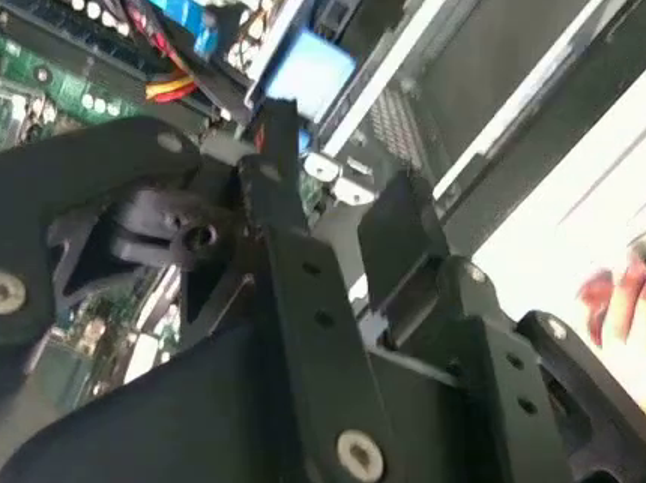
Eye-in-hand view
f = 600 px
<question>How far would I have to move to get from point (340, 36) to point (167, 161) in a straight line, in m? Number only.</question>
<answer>0.119</answer>
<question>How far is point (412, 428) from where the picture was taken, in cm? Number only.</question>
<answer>8.0</answer>
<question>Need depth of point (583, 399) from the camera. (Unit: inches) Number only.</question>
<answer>4.2</answer>
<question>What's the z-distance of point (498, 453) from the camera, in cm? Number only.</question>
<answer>7.5</answer>
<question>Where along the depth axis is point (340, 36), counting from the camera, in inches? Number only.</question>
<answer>7.9</answer>
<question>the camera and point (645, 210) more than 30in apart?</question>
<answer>No</answer>
